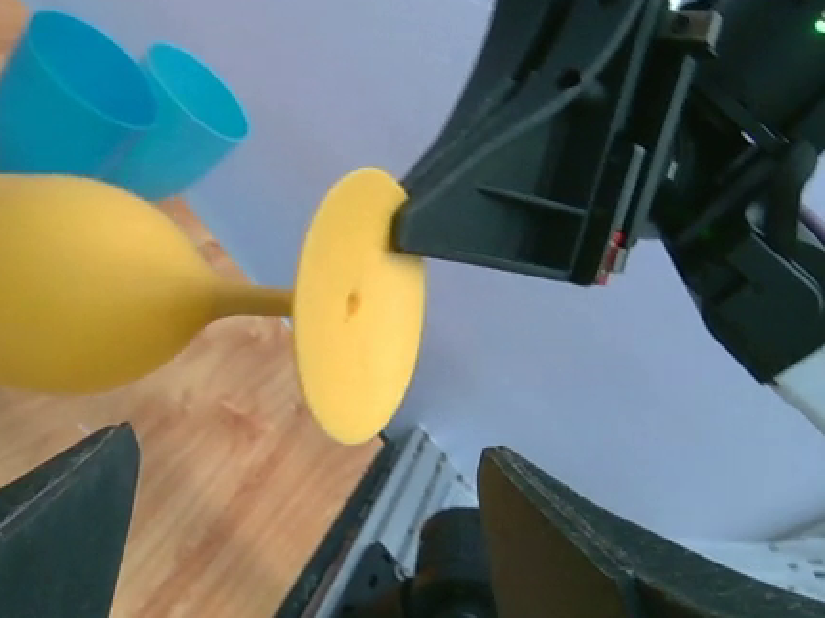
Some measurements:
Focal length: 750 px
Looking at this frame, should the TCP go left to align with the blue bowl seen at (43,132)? Yes
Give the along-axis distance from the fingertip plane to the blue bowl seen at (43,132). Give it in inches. 10.4 inches
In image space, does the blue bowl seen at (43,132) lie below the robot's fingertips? No
